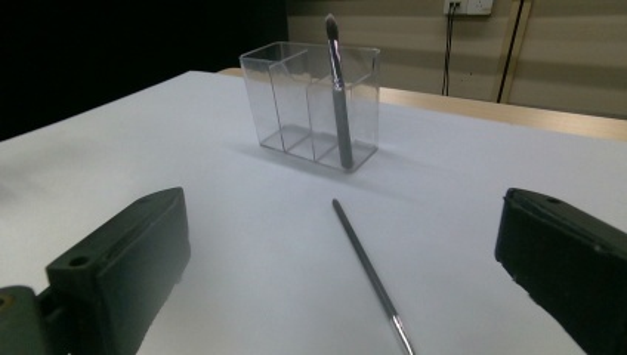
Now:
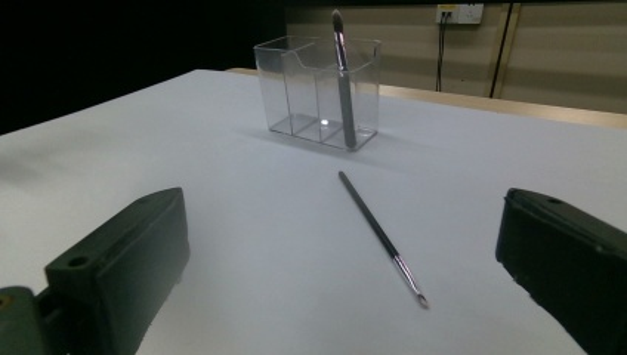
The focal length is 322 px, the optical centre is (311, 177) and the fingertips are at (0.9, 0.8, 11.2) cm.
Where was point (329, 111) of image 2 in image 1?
[322, 128]
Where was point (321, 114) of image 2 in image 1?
[314, 130]
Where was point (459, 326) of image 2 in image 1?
out of view
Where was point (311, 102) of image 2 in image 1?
[303, 117]
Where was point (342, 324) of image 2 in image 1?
out of view
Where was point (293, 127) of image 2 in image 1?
[285, 143]
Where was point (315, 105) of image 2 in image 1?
[307, 121]
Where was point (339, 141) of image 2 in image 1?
[335, 160]
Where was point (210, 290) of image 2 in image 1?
out of view
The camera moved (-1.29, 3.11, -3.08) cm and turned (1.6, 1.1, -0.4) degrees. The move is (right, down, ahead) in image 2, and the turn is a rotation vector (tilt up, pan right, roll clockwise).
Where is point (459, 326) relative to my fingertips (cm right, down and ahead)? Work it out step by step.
Match in image 1: out of view, so can't triangulate
Depth by eye ≈ 17.2 cm
Right of the camera = (x - centre x) · depth / focal length = (459 - 311) · 17.2 / 322 = 7.9 cm
Down from the camera = (y - centre y) · depth / focal length = (326 - 177) · 17.2 / 322 = 8.0 cm
From the fingertips = (right, down, depth) - fingertips = (7.9, 8.0, 17.2) - (0.9, 0.8, 11.2) = (7.0, 7.2, 6.0) cm
Between the fingers? no
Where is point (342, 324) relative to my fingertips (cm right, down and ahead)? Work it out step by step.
Match in image 1: out of view, so can't triangulate
Depth by eye ≈ 17.9 cm
Right of the camera = (x - centre x) · depth / focal length = (342 - 311) · 17.9 / 322 = 1.7 cm
Down from the camera = (y - centre y) · depth / focal length = (324 - 177) · 17.9 / 322 = 8.2 cm
From the fingertips = (right, down, depth) - fingertips = (1.7, 8.2, 17.9) - (0.9, 0.8, 11.2) = (0.8, 7.4, 6.7) cm
Between the fingers? no
